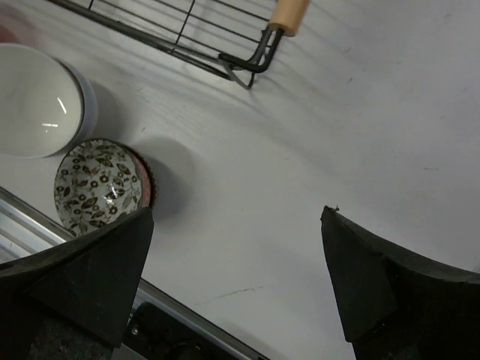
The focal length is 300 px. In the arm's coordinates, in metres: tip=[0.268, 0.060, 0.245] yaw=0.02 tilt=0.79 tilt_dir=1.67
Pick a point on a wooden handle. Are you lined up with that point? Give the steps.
Wooden handle: at (287, 16)
Where the gripper would land, going straight down: (259, 175)
Gap right in the image ≈ 0.026 m
Gap up in the image ≈ 0.112 m
Image right, in the arm's axes = (cos(yaw), sin(yaw)) = (cos(0.02), sin(0.02)) = (1.000, 0.020)
Image up, in the arm's axes = (-sin(yaw), cos(yaw)) = (-0.020, 1.000)
Move = gap right × image right + gap up × image up = 0.026 × (1.000, 0.020) + 0.112 × (-0.020, 1.000) = (0.024, 0.113) m
Goal = tip + move = (0.268, 0.060) + (0.024, 0.113) = (0.292, 0.173) m
Distance to move = √(0.024² + 0.113²) = 0.116 m
Lined up (within 0.02 m)? 0.116 ≥ 0.02, so no
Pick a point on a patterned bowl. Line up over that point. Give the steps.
Patterned bowl: at (102, 181)
Where the gripper would land, going straight down: (259, 175)
Gap right in the image ≈ -0.195 m
Gap up in the image ≈ -0.006 m
Image right, in the arm's axes = (cos(yaw), sin(yaw)) = (cos(0.02), sin(0.02)) = (1.000, 0.020)
Image up, in the arm's axes = (-sin(yaw), cos(yaw)) = (-0.020, 1.000)
Move = gap right × image right + gap up × image up = -0.195 × (1.000, 0.020) + (-0.006) × (-0.020, 1.000) = (-0.195, -0.010) m
Goal = tip + move = (0.268, 0.060) + (-0.195, -0.010) = (0.073, 0.050) m
Distance to move = √((-0.195)² + (-0.010)²) = 0.195 m
Lined up before moving (within 0.02 m)? 0.195 ≥ 0.02, so no
